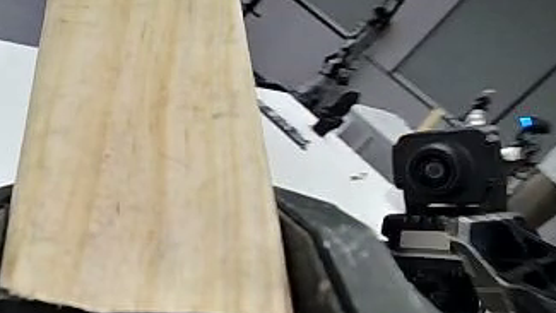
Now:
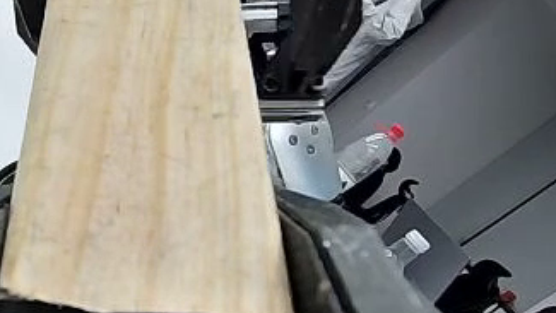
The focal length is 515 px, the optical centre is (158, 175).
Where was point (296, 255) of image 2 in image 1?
on the gripper
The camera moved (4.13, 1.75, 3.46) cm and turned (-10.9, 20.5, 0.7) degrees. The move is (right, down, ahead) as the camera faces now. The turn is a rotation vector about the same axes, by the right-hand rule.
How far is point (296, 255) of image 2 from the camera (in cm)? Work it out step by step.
Match in image 1: it moves with the camera, so can't triangulate
Estimated depth ≈ 7.5 cm
